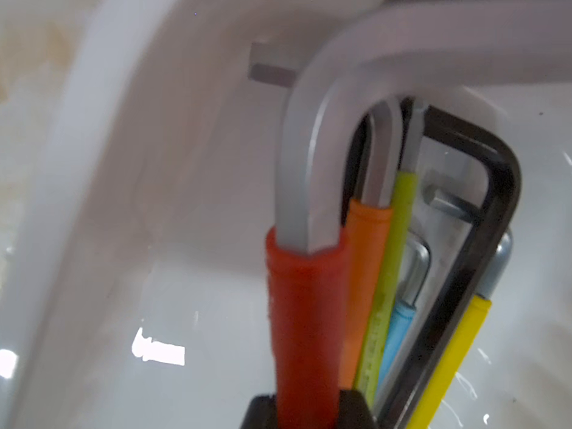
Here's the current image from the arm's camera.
Q1. Camera-to-surface at (446,179) range?
A1. 0.127 m.

Q2. I'd like the distance from the camera to the surface at (185,234).
A2. 0.117 m.

Q3. Please estimate how far the surface at (185,234) lies from the surface at (446,179).
A3. 0.081 m.

